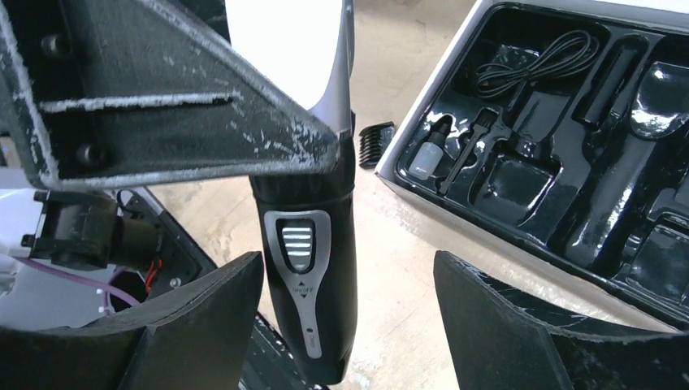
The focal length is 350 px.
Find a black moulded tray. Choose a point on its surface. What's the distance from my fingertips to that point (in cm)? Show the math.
Where the fingertips would meet: pixel (346, 262), depth ≈ 14.8 cm
Black moulded tray: pixel (570, 184), depth ≈ 26.0 cm
Ahead = object depth - fingertip depth = 26.0 - 14.8 = 11.2 cm
Right of the fingertips ≈ 16.5 cm
Down from the fingertips ≈ -3.7 cm
Total distance = sqrt(ahead^2 + right^2 + down^2) = sqrt(11.2^2 + 16.5^2 + (-3.7)^2) = 20.3 cm
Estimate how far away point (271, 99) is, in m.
0.102
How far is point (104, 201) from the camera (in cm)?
40.4
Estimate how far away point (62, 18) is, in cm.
9.7
